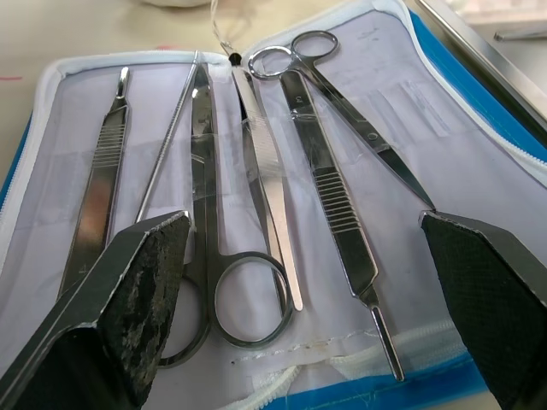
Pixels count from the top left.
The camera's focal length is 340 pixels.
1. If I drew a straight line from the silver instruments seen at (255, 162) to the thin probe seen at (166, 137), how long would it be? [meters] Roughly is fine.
Approx. 0.04m.
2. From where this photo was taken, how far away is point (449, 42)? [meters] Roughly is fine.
Approx. 0.16m.
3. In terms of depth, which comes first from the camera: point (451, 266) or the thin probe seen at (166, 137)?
Point (451, 266).
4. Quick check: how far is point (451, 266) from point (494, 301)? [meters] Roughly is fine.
Approx. 0.02m.
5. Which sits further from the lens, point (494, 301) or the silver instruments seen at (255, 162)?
The silver instruments seen at (255, 162).
